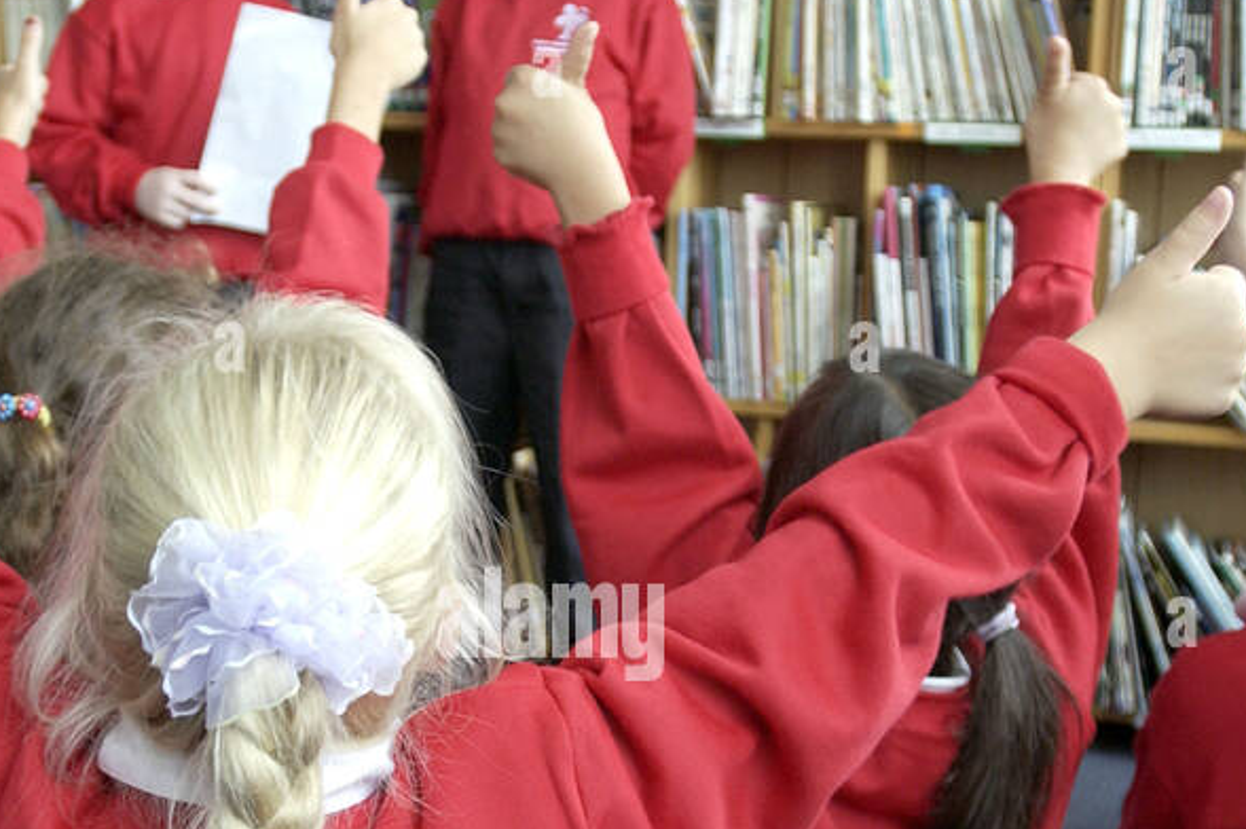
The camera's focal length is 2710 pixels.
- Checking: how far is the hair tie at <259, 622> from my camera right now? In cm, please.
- 108.4 cm
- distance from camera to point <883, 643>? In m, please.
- 1.181 m
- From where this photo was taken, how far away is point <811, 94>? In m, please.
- 2.720 m
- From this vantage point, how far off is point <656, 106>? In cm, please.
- 260.0 cm
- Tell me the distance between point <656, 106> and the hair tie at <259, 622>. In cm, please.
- 162.8 cm
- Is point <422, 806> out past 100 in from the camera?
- no
